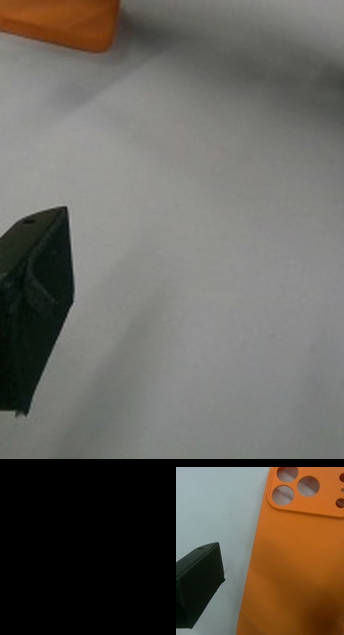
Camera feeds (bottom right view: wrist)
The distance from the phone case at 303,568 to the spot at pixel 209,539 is 8.6 centimeters.
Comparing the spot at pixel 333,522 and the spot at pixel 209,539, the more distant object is the spot at pixel 209,539.
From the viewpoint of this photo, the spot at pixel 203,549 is 8.7 centimeters away.
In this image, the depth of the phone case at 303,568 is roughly 10.8 centimeters.
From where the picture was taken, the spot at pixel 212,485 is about 14.8 centimeters away.
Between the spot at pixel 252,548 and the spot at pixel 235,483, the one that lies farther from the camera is the spot at pixel 235,483.
